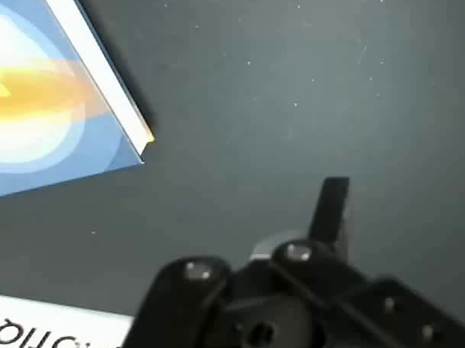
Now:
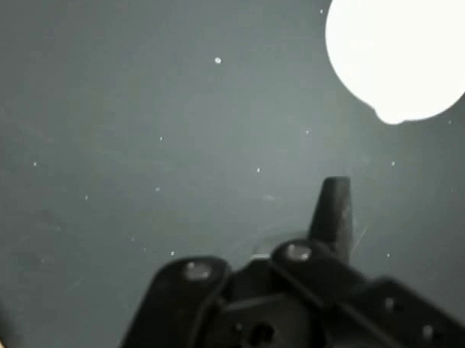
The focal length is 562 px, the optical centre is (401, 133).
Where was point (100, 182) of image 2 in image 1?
[204, 16]
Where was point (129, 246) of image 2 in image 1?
[222, 59]
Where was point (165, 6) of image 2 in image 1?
out of view
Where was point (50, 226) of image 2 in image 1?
[175, 46]
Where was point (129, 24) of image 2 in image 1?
out of view
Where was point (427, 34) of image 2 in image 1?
out of view
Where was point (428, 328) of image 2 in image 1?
on the gripper
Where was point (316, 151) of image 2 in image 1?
out of view
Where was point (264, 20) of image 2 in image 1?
out of view
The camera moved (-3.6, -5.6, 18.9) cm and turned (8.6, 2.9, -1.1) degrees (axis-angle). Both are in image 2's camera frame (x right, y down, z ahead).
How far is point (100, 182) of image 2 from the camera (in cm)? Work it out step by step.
In image 1: (204, 16)
Lens distortion: small
Corrected for the turn = (204, 16) rotated by (-8.6, -2.9, 1.1) degrees = (177, 97)
Parallax in y = 97 − 182 = -85 px
Pixels from centre = 97 − 133 = -36 px
Depth = (focal length × move down − pixels from centre × move ahead) / parallax = (562 × (-5.6) − (-36) × 18.9) / (-85) = (-3147.2 − (-680.4)) / (-85) = -2466.8 / (-85) = 29.0 cm
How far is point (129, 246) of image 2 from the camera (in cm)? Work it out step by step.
In image 1: (222, 59)
Lens distortion: small
Corrected for the turn = (222, 59) rotated by (-8.6, -2.9, 1.1) degrees = (193, 140)
Parallax in y = 140 − 246 = -106 px
Pixels from centre = 140 − 133 = 7 px
Depth = (focal length × move down − pixels from centre × move ahead) / parallax = (562 × (-5.6) − 7 × 18.9) / (-106) = (-3147.2 − 132.3) / (-106) = -3279.5 / (-106) = 30.9 cm
